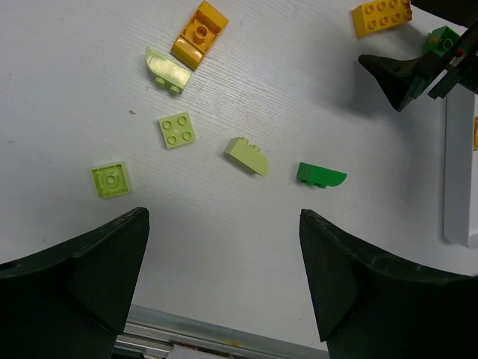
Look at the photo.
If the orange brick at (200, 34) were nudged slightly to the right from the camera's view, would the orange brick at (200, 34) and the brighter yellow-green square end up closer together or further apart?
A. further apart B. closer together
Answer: A. further apart
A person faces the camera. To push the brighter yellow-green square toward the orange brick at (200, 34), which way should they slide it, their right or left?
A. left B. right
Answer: A. left
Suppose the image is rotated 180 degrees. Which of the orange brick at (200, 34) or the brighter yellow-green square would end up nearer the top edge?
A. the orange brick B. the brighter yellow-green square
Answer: B. the brighter yellow-green square
